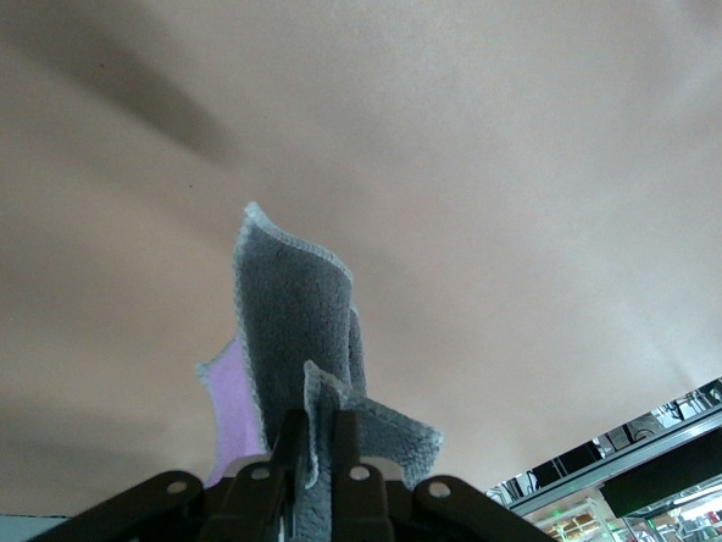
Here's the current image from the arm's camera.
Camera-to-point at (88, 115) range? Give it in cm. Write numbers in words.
thirty-three centimetres
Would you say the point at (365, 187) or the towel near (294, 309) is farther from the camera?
the point at (365, 187)
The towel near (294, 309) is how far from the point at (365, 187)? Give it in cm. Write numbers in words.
twenty-eight centimetres
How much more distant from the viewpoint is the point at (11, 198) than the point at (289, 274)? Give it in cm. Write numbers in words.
seventeen centimetres
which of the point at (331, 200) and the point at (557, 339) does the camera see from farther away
the point at (557, 339)
